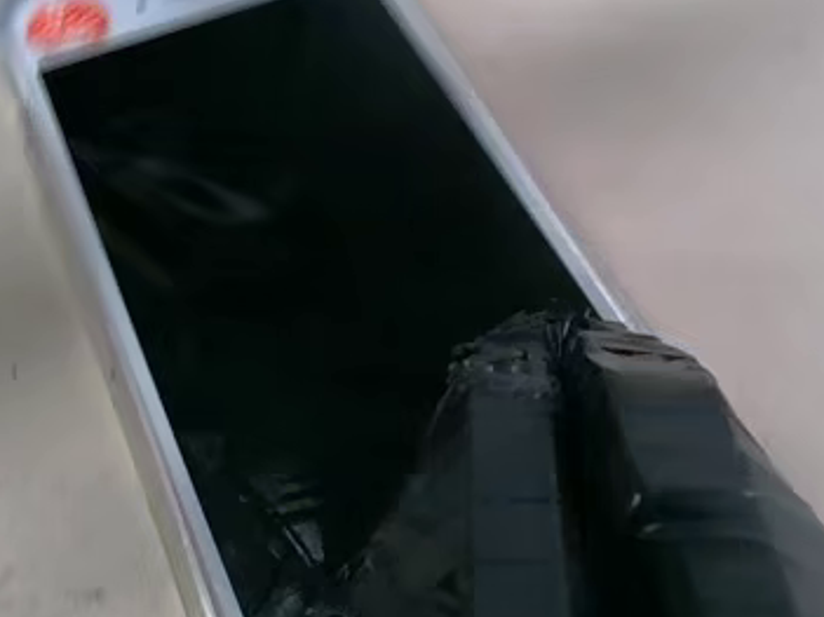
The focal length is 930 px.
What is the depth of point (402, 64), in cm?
15.4
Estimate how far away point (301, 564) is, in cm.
10.9
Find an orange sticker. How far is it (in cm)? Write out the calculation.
Pixel: (64, 22)
Edge pixels: (30, 27), (108, 15)
Apparent size = √((108 - 30)² + (27 - 15)²) = 79 px
True size ≈ 1.3 cm
Distance from the camera = focal length × true size / apparent size = 930 × 1.3 / 79 = 15.3 cm
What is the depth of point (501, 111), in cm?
14.7
